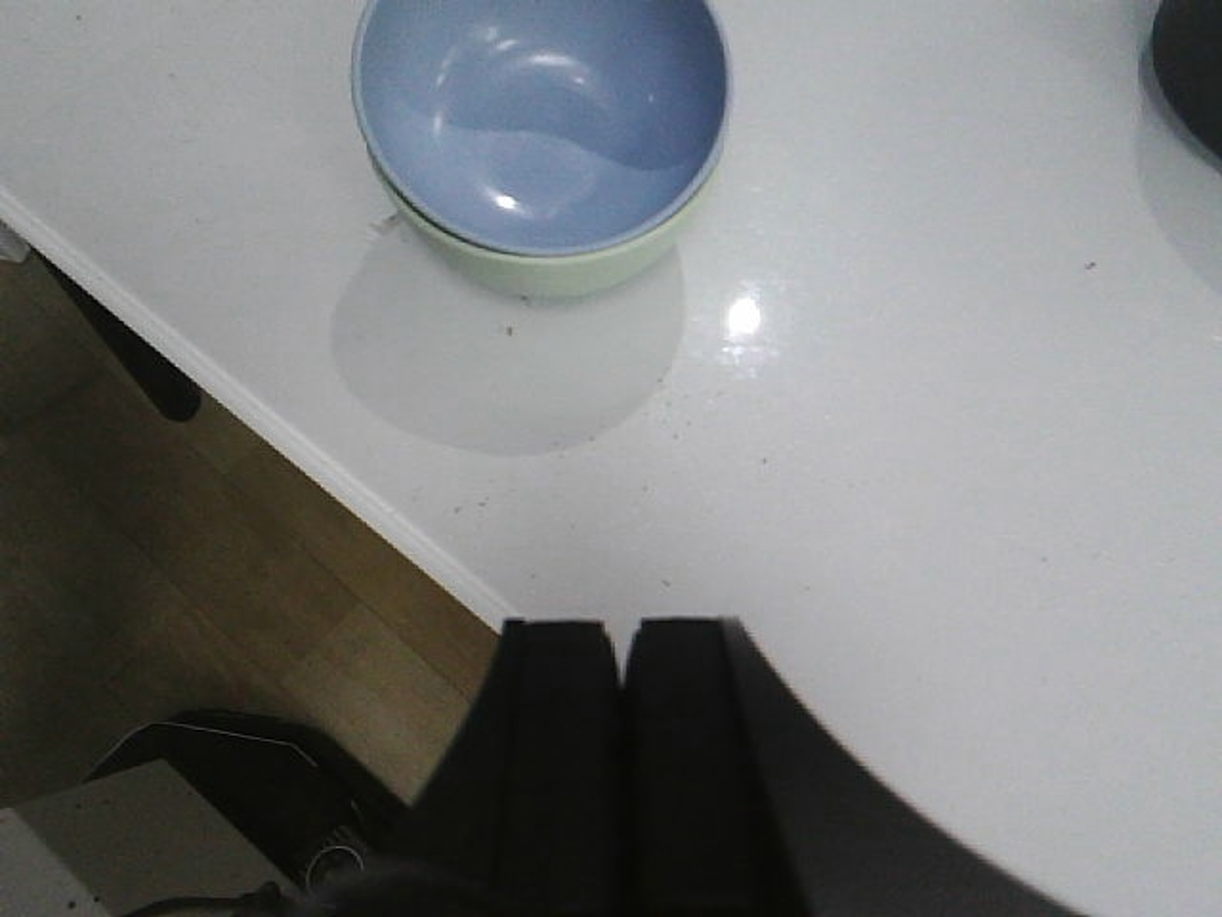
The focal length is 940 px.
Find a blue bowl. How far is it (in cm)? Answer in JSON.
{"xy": [541, 125], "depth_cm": 39.1}
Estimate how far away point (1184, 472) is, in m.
0.36
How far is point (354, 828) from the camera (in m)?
0.94
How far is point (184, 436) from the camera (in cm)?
123.2
